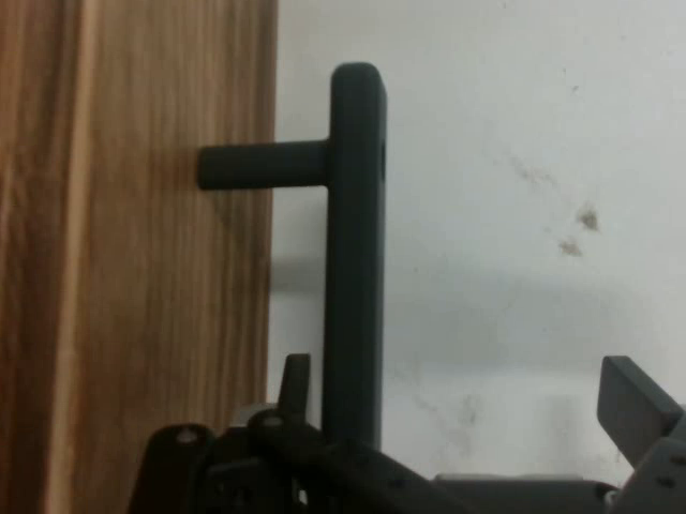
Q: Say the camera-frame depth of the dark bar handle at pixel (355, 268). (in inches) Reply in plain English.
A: The camera is separated from the dark bar handle at pixel (355, 268) by 6.9 in.
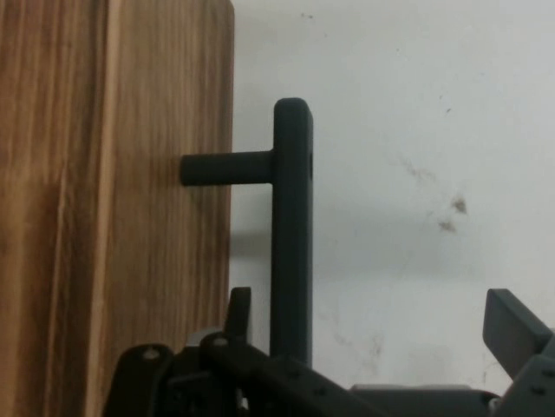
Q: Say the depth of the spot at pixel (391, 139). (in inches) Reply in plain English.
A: The camera is separated from the spot at pixel (391, 139) by 10.8 in.
